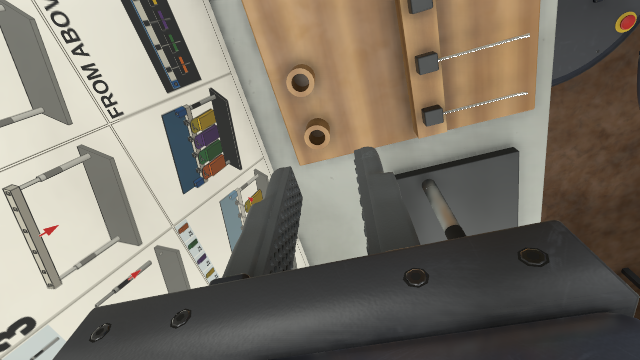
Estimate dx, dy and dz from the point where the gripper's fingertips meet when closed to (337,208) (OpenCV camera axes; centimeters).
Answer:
(2.0, 4.1, 26.3)

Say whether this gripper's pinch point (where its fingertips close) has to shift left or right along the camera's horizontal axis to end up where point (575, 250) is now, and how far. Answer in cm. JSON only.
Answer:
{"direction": "right", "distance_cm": 4.1}

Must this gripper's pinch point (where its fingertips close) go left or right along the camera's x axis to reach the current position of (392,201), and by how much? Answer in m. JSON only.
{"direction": "right", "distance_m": 0.021}

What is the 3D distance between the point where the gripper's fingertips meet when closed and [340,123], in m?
0.206

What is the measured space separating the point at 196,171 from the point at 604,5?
1.048 metres

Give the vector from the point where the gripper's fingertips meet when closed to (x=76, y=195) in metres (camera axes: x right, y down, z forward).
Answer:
(-0.178, 0.014, 0.066)

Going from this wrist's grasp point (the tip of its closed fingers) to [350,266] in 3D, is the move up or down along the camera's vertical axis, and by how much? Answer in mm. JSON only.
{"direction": "down", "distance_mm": 21}

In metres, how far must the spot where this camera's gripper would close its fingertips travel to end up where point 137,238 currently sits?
0.194

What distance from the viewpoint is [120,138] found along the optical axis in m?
0.243

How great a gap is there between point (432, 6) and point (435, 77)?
0.211 feet

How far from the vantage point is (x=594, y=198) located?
4.412 ft

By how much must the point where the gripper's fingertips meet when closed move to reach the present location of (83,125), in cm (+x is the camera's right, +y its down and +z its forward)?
(-17.4, -3.7, 6.6)

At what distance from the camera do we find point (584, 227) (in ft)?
4.667

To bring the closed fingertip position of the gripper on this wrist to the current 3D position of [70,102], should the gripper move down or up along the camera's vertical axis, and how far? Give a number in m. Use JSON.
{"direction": "up", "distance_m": 0.051}

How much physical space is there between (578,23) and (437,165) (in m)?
0.771

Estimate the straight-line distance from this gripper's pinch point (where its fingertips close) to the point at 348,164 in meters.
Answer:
0.233

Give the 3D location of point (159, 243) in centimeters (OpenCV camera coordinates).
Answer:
(-14.2, 5.6, 27.4)

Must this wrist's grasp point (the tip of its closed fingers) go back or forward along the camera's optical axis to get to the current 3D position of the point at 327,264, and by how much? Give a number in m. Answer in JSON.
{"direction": "back", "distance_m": 0.087}

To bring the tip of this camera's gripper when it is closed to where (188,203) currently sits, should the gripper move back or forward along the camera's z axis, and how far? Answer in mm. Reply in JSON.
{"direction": "forward", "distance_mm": 139}

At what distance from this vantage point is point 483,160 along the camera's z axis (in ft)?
1.182
